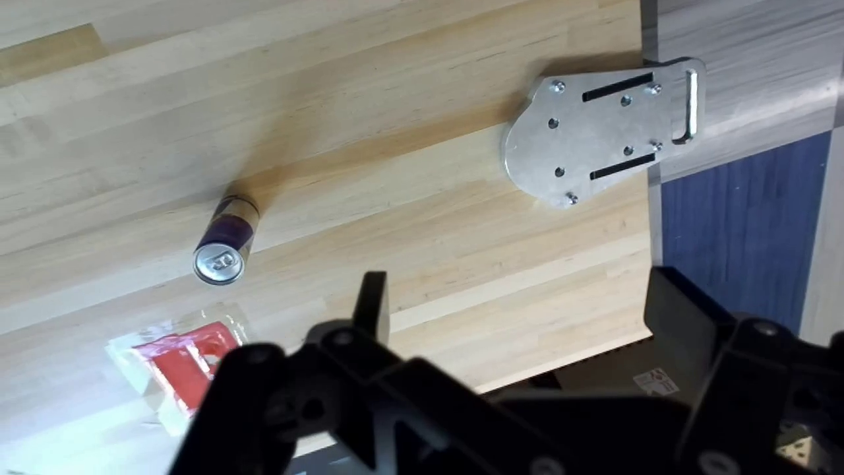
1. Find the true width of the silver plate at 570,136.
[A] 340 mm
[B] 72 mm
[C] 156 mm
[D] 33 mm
C
